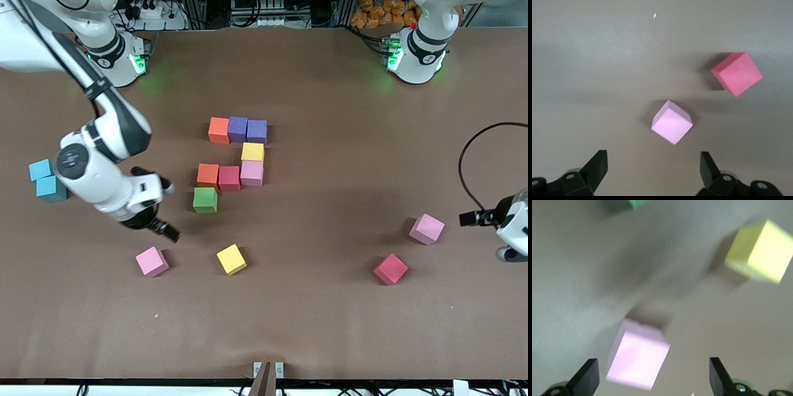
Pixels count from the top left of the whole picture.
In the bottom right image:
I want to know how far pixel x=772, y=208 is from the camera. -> Roughly 11.9 inches
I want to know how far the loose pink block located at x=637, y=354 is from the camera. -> Roughly 9.1 inches
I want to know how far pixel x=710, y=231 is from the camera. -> Roughly 11.2 inches
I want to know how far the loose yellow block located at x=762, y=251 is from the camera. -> Roughly 9.7 inches
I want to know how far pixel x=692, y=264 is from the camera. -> Roughly 11.3 inches
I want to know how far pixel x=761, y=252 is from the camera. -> Roughly 9.7 inches
